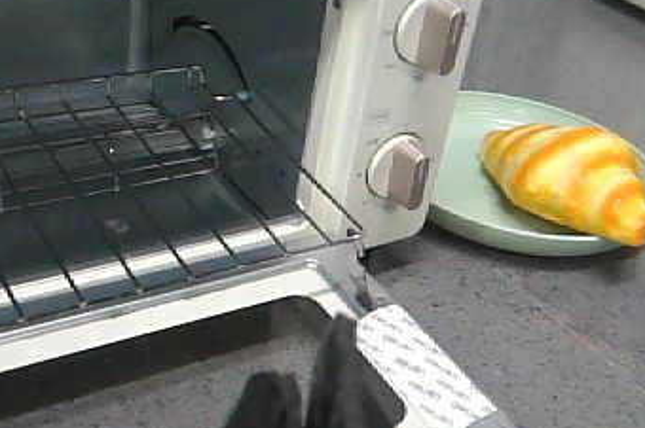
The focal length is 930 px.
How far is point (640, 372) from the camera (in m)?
0.48
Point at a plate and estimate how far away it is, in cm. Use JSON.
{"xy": [471, 207], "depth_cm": 58.7}
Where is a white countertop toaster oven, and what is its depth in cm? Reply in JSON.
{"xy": [74, 95], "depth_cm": 56.5}
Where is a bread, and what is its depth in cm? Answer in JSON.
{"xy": [571, 175], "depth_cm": 54.2}
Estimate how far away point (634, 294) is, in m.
0.54
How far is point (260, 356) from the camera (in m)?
0.45
